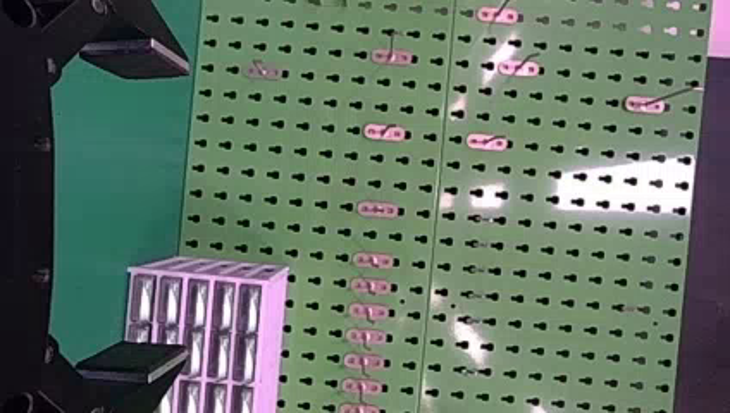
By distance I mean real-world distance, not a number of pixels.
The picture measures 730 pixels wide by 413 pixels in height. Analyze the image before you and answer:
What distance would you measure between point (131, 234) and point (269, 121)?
314mm

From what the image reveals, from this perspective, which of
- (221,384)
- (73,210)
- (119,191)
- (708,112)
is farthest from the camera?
(708,112)

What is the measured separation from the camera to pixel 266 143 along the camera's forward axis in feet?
2.375

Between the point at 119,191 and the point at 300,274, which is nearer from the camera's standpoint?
the point at 119,191

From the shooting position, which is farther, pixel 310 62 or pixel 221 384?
pixel 310 62

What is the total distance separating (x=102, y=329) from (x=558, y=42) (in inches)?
36.36

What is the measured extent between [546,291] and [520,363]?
15.0 centimetres

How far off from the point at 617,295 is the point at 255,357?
0.679 meters

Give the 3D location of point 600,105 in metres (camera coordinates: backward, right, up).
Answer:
(-0.717, 0.459, 0.201)

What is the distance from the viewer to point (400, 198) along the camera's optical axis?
2.367 ft

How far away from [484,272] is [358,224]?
0.857 feet

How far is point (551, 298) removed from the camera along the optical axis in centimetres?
71.9

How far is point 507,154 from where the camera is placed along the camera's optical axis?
0.719 meters

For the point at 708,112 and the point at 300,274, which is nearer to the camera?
the point at 300,274

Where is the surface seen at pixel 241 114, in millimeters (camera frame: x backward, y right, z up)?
(-724, -239, 185)

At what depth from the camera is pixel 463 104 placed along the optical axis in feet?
2.361

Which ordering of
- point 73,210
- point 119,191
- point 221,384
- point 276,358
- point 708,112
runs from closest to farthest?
point 73,210
point 119,191
point 221,384
point 276,358
point 708,112

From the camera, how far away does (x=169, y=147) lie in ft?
2.167

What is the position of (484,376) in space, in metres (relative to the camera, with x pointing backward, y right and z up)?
(-0.723, 0.236, -0.327)

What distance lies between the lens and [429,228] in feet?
2.366

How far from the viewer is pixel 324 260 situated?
0.722 metres

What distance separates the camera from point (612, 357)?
73.0cm

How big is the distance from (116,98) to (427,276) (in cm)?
58.7
